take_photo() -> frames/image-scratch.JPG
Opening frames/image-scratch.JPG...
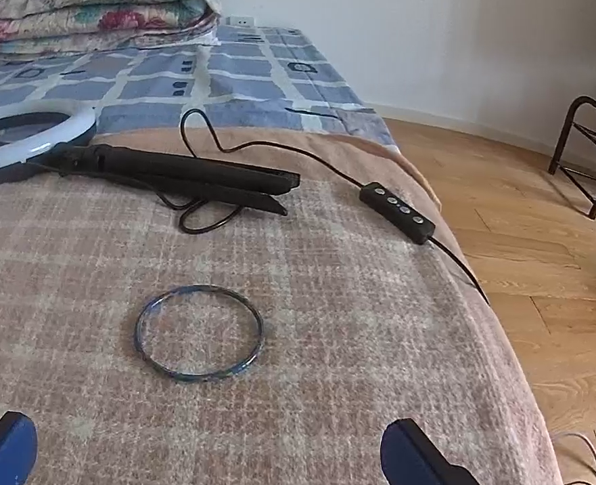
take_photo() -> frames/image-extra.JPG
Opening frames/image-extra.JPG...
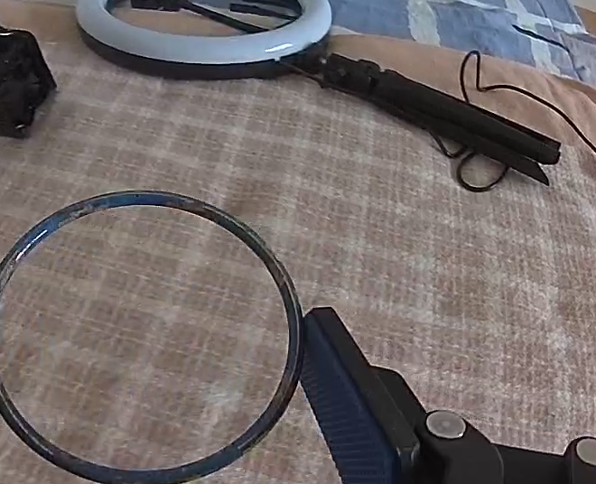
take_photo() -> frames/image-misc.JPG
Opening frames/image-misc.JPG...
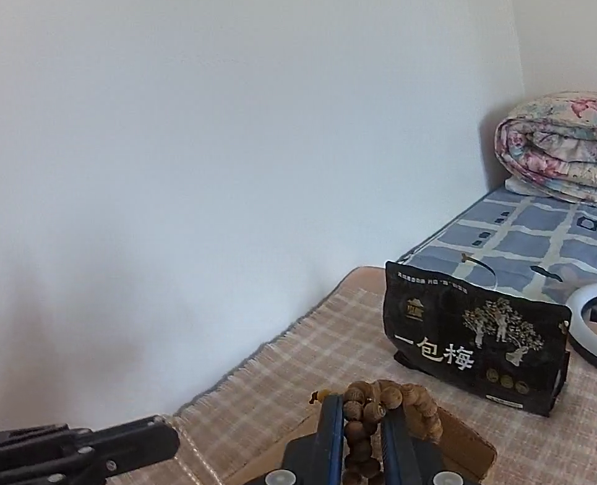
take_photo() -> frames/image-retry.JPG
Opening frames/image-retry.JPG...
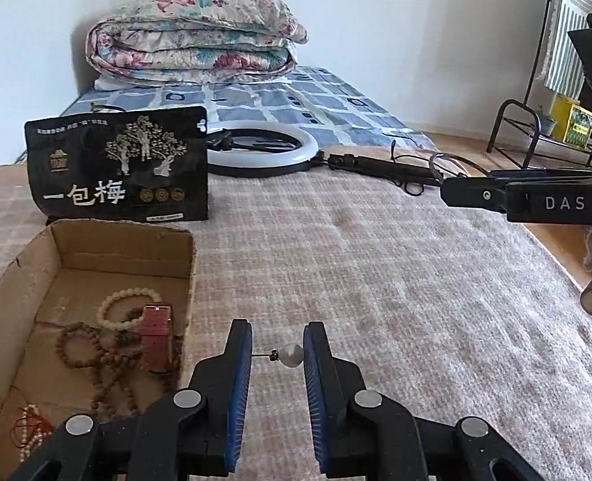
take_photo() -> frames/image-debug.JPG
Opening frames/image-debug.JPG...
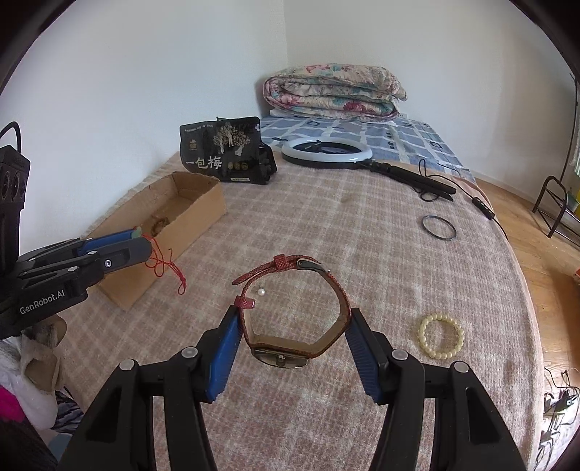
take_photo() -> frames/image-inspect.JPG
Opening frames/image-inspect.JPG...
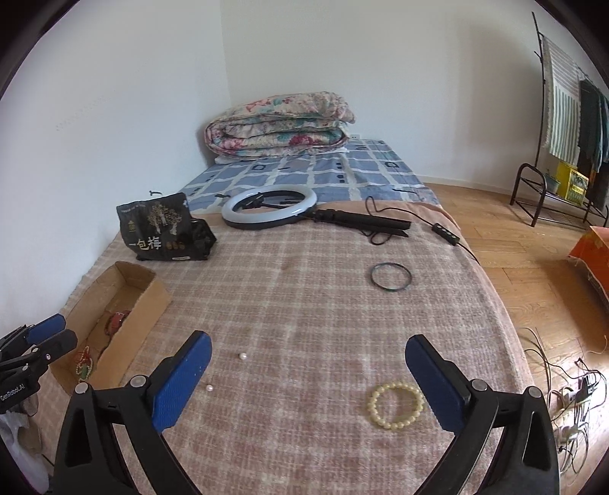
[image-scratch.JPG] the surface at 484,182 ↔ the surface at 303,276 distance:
47.7 in
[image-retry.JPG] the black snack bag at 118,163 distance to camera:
14.9 in
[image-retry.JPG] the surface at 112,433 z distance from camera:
2.4 in
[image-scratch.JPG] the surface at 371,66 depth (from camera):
57.7 in
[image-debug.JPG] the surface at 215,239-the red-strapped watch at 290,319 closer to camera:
the red-strapped watch at 290,319
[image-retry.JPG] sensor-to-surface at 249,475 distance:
8.3 in
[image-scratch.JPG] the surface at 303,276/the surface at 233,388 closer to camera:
the surface at 233,388
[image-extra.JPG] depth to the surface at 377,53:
19.8 in
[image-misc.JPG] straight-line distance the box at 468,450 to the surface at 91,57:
23.5 in
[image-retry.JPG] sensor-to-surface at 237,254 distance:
15.7 in
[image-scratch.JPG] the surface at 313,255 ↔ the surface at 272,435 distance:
5.4 in
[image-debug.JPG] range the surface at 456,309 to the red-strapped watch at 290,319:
8.3 in
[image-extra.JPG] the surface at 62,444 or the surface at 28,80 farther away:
the surface at 28,80
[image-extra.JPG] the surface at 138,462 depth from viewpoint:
9.9 in
